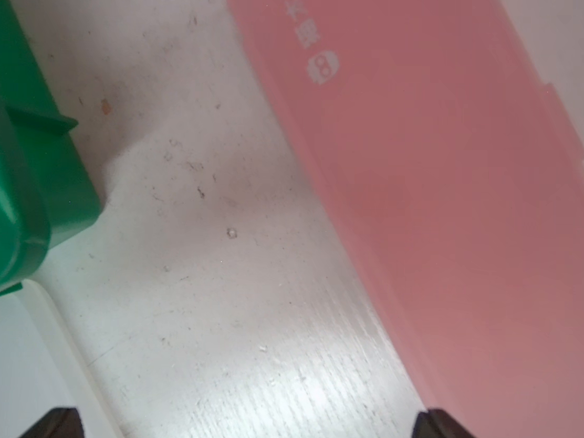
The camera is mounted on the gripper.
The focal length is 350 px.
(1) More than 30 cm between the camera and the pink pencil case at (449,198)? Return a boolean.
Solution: false
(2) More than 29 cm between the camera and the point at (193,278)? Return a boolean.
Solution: false
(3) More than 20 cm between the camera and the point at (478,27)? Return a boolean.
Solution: false
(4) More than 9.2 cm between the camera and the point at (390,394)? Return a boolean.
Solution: true
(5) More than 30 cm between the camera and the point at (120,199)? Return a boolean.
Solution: false
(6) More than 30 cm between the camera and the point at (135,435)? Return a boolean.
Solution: false
